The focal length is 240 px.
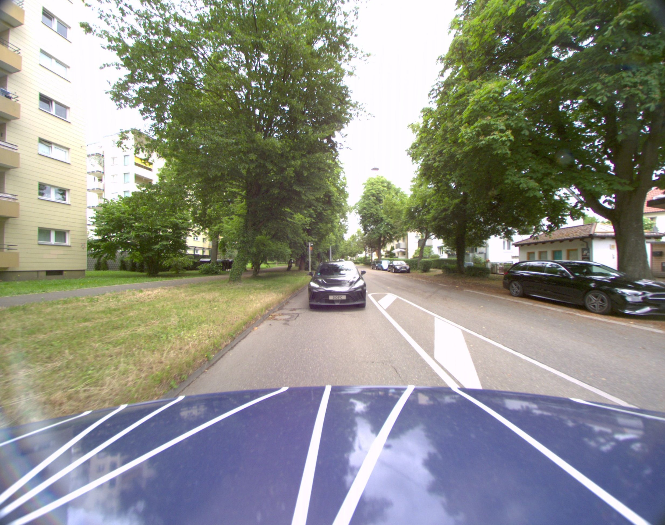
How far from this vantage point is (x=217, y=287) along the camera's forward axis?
1183 centimetres

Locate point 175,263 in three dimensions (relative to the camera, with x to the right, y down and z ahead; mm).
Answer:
(-14112, 68, 21766)

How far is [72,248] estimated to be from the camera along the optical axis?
15.5 m

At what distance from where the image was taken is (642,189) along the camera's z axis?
7931 mm

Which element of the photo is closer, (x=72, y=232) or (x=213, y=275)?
(x=72, y=232)

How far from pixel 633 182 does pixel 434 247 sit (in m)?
31.9

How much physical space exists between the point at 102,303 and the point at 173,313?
4.00 meters

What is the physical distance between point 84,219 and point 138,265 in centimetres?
698

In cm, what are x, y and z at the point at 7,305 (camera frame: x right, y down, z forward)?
(-979, 129, 721)

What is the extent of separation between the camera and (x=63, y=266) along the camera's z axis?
49.4 feet

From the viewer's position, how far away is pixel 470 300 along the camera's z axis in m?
9.46

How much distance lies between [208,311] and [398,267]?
896 inches

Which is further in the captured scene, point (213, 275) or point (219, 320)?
point (213, 275)

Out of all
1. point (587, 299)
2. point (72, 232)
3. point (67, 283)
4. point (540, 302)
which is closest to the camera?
point (587, 299)

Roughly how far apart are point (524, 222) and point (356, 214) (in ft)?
105

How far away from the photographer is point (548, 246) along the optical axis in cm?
1982

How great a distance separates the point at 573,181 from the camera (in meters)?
7.75

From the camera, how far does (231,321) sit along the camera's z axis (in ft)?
18.8

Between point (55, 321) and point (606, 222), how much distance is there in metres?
16.8

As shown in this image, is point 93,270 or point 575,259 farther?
point 93,270

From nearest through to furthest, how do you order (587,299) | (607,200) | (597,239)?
(587,299) < (607,200) < (597,239)

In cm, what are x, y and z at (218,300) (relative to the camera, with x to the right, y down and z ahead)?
(-378, 127, 808)

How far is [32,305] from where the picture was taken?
23.8 feet
